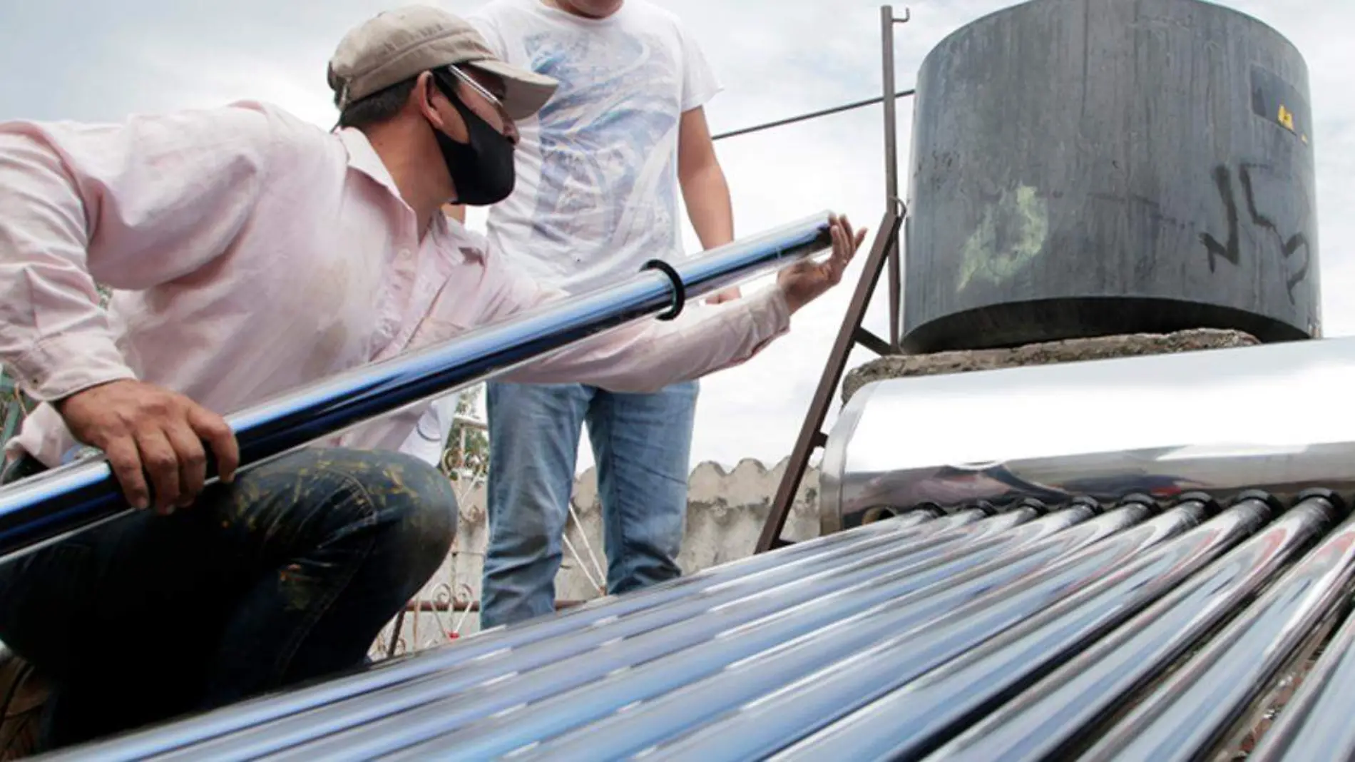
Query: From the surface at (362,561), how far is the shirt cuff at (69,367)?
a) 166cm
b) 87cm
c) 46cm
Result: c
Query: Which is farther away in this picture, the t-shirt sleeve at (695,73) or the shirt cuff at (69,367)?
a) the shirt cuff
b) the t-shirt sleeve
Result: b
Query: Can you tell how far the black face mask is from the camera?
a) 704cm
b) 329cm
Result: b
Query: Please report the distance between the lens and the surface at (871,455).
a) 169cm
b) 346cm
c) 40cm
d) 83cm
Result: b
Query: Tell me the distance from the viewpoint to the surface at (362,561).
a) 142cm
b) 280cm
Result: b
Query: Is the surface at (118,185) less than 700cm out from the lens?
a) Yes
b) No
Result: a
